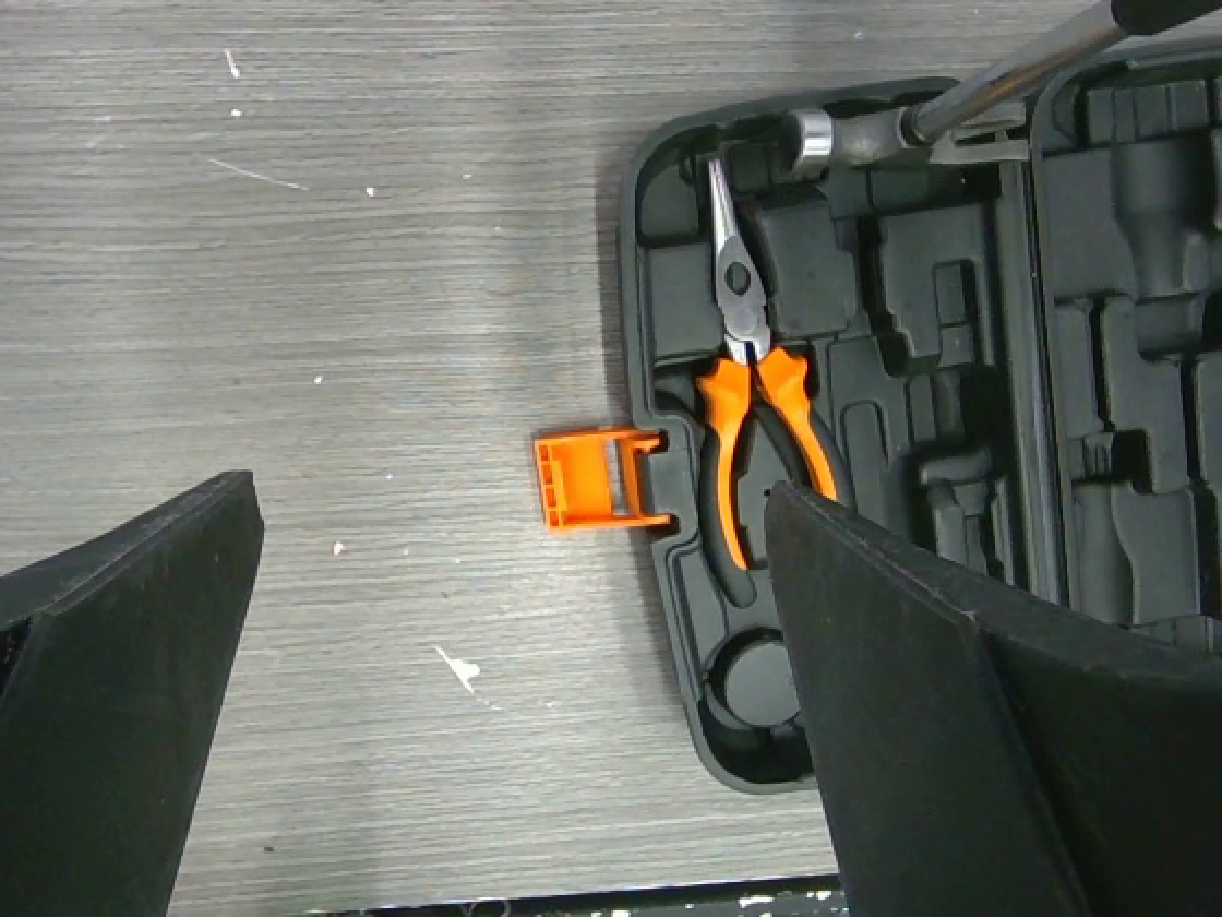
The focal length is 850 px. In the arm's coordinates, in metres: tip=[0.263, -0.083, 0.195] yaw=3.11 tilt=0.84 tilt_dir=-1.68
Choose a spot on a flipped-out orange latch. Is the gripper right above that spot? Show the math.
Flipped-out orange latch: pixel (579, 481)
Where the gripper would land: (468, 419)
Error right in the image ≈ 0.042 m
Error up in the image ≈ -0.023 m
Image right, in the arm's axes = (cos(yaw), sin(yaw)) = (cos(3.11), sin(3.11)) = (-1.000, 0.032)
Image up, in the arm's axes = (-sin(yaw), cos(yaw)) = (-0.032, -1.000)
Move = error right × image right + error up × image up = 0.042 × (-1.000, 0.032) + (-0.023) × (-0.032, -1.000) = (-0.041, 0.024) m
New position = tip + move = (0.263, -0.083) + (-0.041, 0.024) = (0.222, -0.059) m
Distance to move = √((-0.041)² + 0.024²) = 0.048 m
Lined up (within 0.02 m)? 0.048 ≥ 0.02, so no
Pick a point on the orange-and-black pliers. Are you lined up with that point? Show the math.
Orange-and-black pliers: pixel (753, 361)
Where the gripper would land: (468, 419)
Error right in the image ≈ 0.102 m
Error up in the image ≈ 0.024 m
Image right, in the arm's axes = (cos(yaw), sin(yaw)) = (cos(3.11), sin(3.11)) = (-1.000, 0.032)
Image up, in the arm's axes = (-sin(yaw), cos(yaw)) = (-0.032, -1.000)
Move = error right × image right + error up × image up = 0.102 × (-1.000, 0.032) + 0.024 × (-0.032, -1.000) = (-0.103, -0.021) m
New position = tip + move = (0.263, -0.083) + (-0.103, -0.021) = (0.160, -0.104) m
Distance to move = √((-0.103)² + (-0.021)²) = 0.105 m
Lined up (within 0.02 m)? 0.105 ≥ 0.02, so no
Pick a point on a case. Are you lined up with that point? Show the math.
Case: pixel (1007, 328)
Where the gripper would land: (468, 419)
Error right in the image ≈ 0.194 m
Error up in the image ≈ 0.037 m
Image right, in the arm's axes = (cos(yaw), sin(yaw)) = (cos(3.11), sin(3.11)) = (-1.000, 0.032)
Image up, in the arm's axes = (-sin(yaw), cos(yaw)) = (-0.032, -1.000)
Move = error right × image right + error up × image up = 0.194 × (-1.000, 0.032) + 0.037 × (-0.032, -1.000) = (-0.195, -0.031) m
New position = tip + move = (0.263, -0.083) + (-0.195, -0.031) = (0.068, -0.114) m
Distance to move = √((-0.195)² + (-0.031)²) = 0.197 m
Lined up (within 0.02 m)? 0.197 ≥ 0.02, so no
